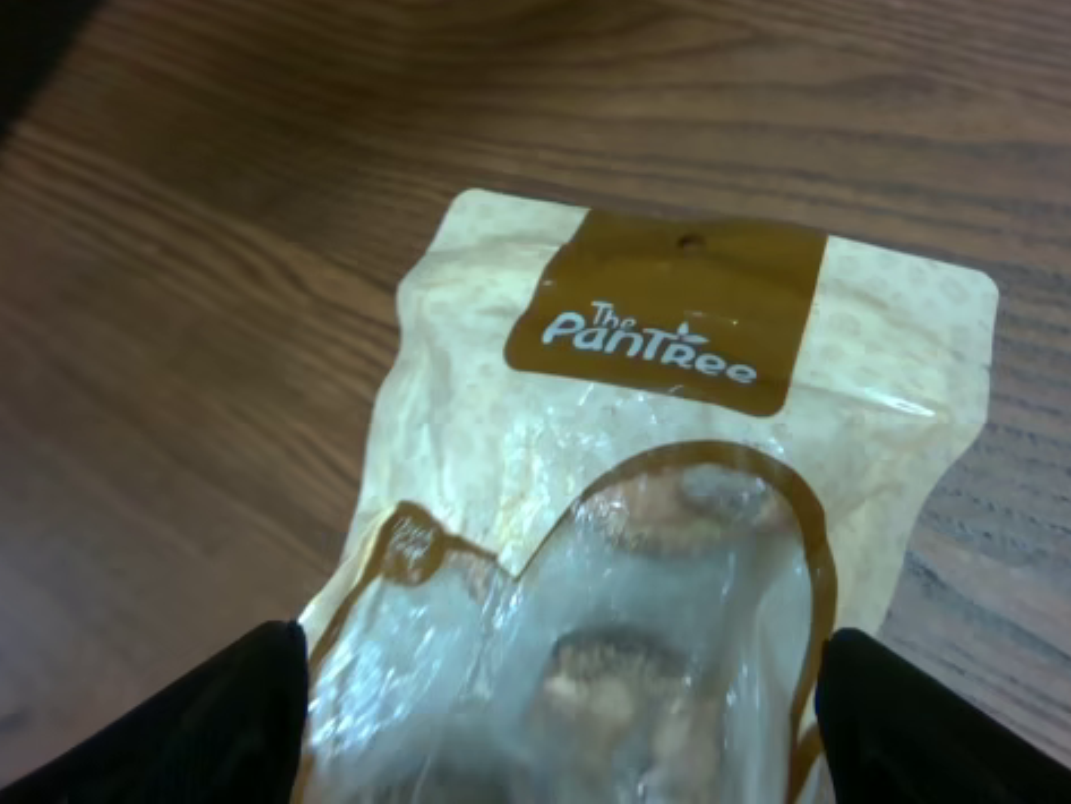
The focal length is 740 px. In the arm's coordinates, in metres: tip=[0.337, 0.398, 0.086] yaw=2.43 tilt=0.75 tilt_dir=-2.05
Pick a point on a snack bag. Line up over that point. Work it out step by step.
Snack bag: at (682, 404)
Where the gripper would land: (637, 645)
Error right in the picture ≈ 0.012 m
Error up in the picture ≈ 0.052 m
Picture right, in the arm's axes = (cos(yaw), sin(yaw)) = (cos(2.43), sin(2.43)) = (-0.757, 0.653)
Picture up, in the arm's axes = (-sin(yaw), cos(yaw)) = (-0.653, -0.757)
Move = error right · picture right + error up · picture up = 0.012 · (-0.757, 0.653) + 0.052 · (-0.653, -0.757) = (-0.043, -0.032) m
New position = tip + move = (0.337, 0.398) + (-0.043, -0.032) = (0.294, 0.366) m
Distance to move = √((-0.043)² + (-0.032)²) = 0.054 m
Lined up already (within 0.02 m)? 0.054 ≥ 0.02, so no
